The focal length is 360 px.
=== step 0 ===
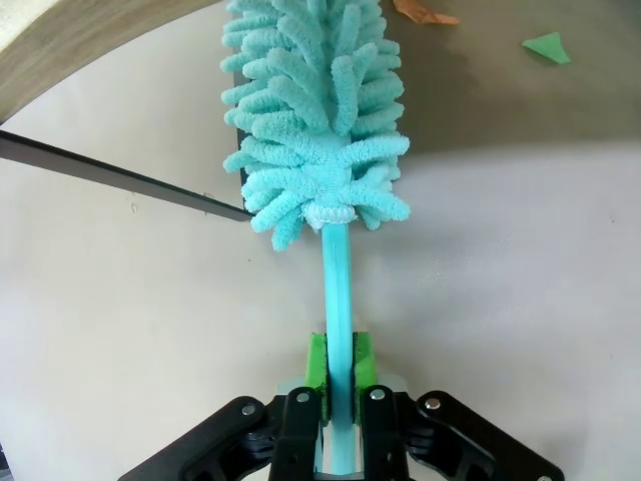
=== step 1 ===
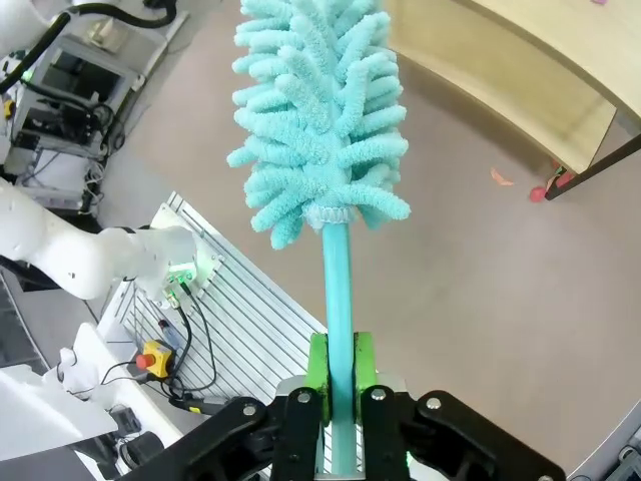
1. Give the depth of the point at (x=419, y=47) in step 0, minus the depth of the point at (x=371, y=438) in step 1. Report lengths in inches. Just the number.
3.8
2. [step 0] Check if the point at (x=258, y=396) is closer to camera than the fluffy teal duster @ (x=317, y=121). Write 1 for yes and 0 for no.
0
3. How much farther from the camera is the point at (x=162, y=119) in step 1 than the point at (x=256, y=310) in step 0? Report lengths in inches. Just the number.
21.3
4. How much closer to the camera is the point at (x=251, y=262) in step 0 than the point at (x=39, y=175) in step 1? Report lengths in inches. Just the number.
59.5
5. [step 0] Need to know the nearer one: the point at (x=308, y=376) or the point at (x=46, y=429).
point at (x=308, y=376)
